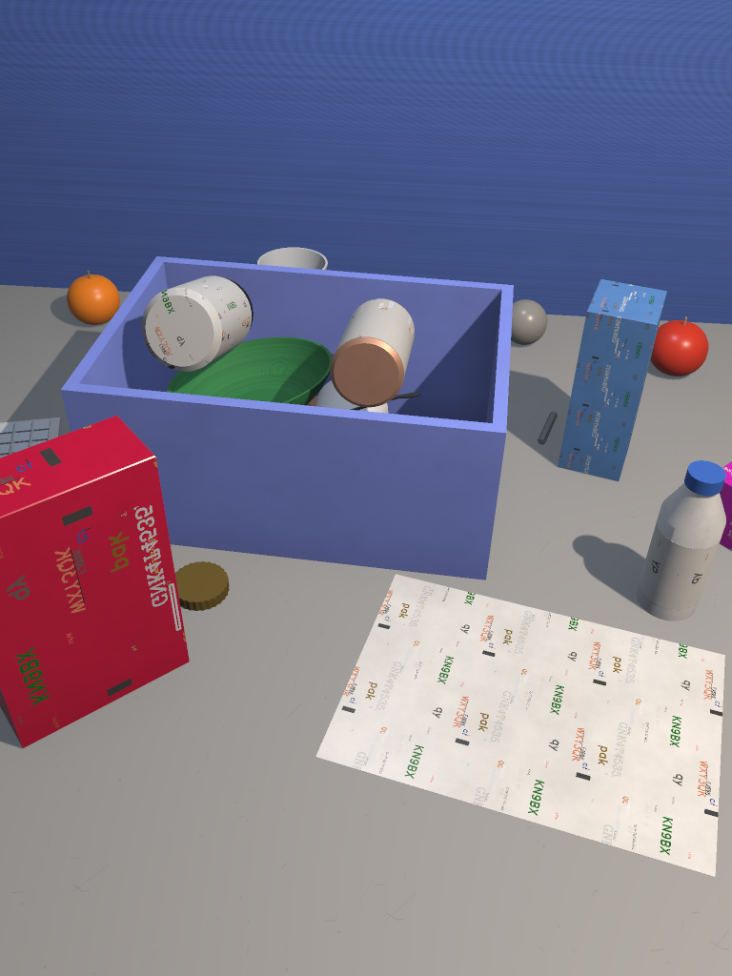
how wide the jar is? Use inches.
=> 2.9 inches
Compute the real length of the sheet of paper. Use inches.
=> 11.7 inches
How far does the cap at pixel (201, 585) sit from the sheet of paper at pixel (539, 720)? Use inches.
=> 12.5 inches
